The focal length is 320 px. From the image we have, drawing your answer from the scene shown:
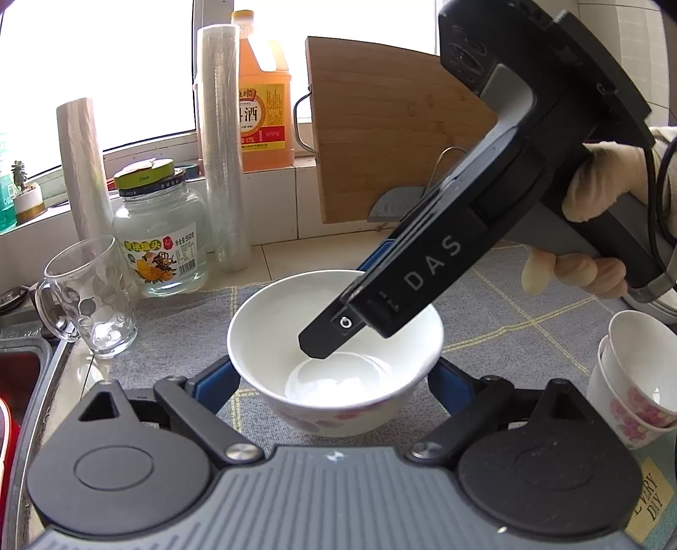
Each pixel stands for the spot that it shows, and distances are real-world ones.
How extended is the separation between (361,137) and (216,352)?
0.979ft

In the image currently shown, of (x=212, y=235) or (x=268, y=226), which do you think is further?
(x=268, y=226)

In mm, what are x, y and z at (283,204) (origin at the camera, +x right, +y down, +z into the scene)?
(-73, -113, 436)

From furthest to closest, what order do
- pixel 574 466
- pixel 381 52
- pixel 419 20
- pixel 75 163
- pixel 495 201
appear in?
pixel 419 20, pixel 381 52, pixel 75 163, pixel 495 201, pixel 574 466

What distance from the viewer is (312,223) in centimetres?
46.5

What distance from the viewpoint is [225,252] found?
375mm

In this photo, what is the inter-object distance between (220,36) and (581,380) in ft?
1.643

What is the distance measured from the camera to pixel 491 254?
0.432 metres

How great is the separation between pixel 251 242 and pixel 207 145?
0.168m

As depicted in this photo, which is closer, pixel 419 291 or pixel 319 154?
pixel 419 291

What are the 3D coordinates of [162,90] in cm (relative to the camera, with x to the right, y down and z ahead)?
(-29.8, -33.4, 41.0)

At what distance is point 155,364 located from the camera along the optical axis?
239 mm

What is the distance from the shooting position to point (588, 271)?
4.20 inches

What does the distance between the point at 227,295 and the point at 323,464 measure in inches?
11.52

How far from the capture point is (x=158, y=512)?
0.036m

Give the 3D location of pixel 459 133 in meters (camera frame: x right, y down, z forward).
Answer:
(0.189, -0.228, 0.415)

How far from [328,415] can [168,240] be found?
26.7cm

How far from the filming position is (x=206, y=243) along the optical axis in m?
0.368

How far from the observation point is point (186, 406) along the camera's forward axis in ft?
0.255

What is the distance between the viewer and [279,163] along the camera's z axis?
1.348 feet

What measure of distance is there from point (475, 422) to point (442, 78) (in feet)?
1.608

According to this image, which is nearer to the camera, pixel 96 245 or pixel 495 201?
pixel 495 201

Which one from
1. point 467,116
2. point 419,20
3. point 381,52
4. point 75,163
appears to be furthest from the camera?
point 419,20
